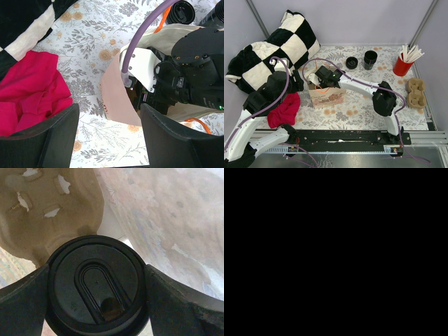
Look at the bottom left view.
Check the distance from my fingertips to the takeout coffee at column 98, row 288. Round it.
It measures 2 centimetres.

